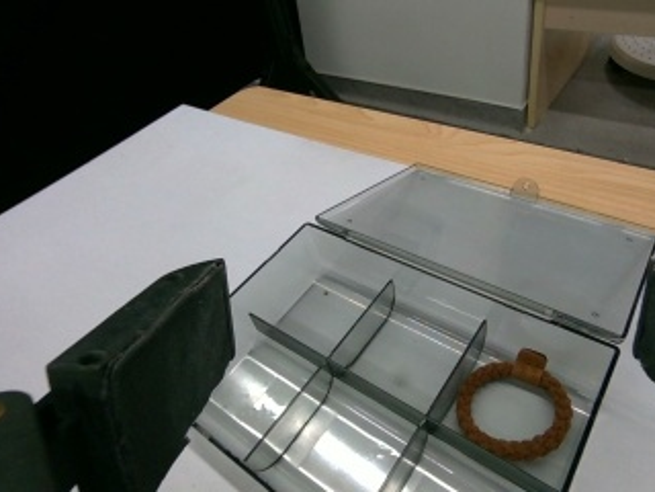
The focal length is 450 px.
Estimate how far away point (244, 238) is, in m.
0.341
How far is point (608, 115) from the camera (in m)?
1.510
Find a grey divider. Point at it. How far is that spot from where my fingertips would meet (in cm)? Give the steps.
Where the fingertips would meet: pixel (429, 271), depth ≈ 11.2 cm
Grey divider: pixel (275, 441), depth ≈ 22.3 cm
Forward = object depth - fingertip depth = 22.3 - 11.2 = 11.1 cm
Right of the fingertips ≈ -6.9 cm
Down from the fingertips ≈ 9.2 cm
Total distance = √(forward² + right² + down²) = √(11.1² + (-6.9)² + 9.2²) = 16.0 cm
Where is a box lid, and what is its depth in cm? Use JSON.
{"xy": [553, 257], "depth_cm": 27.8}
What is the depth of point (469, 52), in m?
1.435
